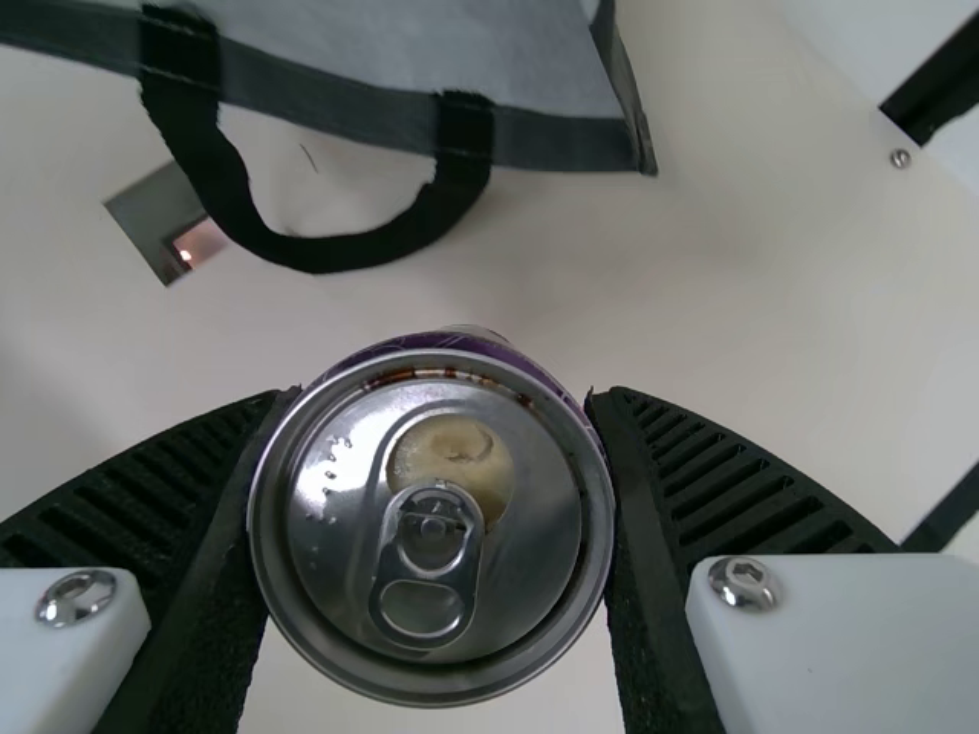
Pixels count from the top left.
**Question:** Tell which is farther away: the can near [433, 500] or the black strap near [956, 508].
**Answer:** The more distant is the black strap.

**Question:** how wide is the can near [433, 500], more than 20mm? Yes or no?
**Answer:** yes

